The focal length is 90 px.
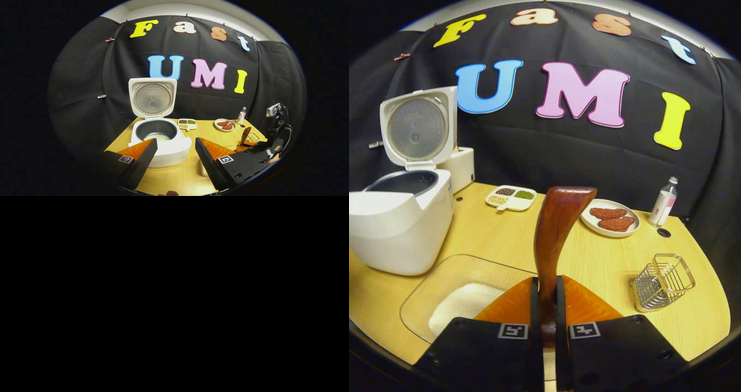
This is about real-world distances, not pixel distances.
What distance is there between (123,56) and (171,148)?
957 mm

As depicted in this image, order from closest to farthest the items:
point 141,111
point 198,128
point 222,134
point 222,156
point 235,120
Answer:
point 222,156 → point 141,111 → point 222,134 → point 198,128 → point 235,120

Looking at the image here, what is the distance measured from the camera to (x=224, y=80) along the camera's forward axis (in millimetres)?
755

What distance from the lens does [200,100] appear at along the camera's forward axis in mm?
812

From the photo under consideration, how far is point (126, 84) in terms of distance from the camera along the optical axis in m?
0.75

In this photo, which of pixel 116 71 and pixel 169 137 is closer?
pixel 169 137

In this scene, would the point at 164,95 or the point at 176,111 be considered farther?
the point at 176,111

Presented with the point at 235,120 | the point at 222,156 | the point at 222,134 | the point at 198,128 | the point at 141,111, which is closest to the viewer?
the point at 222,156

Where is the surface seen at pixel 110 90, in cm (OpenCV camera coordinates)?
(-68.5, -10.5, 73.9)

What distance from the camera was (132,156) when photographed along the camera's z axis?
7.5cm

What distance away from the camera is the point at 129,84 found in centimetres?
36.4

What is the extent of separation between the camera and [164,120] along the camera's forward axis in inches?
19.57

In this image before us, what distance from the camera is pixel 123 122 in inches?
33.55

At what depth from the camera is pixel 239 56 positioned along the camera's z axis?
2.205 feet

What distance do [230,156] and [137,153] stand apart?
0.11 metres

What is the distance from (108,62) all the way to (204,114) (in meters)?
1.21

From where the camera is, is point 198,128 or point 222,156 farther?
point 198,128

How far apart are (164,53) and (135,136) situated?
761 mm

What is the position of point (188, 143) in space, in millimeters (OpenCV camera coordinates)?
(46, 178, 273)

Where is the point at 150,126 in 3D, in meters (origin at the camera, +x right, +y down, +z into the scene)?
(-0.145, 0.177, 0.472)

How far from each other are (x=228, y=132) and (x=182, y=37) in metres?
1.05

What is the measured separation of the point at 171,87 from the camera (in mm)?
443

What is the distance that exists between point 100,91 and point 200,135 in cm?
103.7
